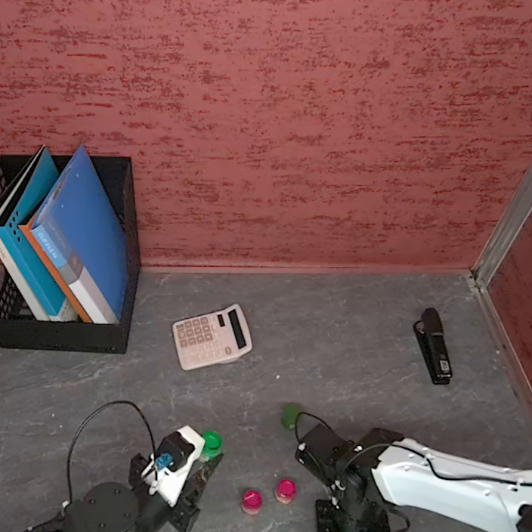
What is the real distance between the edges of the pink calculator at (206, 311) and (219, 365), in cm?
12.4
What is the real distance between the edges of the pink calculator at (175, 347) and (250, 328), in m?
0.152
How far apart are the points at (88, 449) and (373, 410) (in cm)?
52.2
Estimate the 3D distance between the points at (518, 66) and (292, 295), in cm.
56.8
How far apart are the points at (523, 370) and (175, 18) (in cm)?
94.8
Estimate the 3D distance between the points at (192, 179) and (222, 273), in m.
0.237
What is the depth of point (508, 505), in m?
0.485
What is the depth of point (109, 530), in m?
0.539
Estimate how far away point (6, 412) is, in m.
1.005
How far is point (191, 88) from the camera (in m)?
0.935
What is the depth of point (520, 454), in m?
0.961
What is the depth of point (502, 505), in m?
0.491
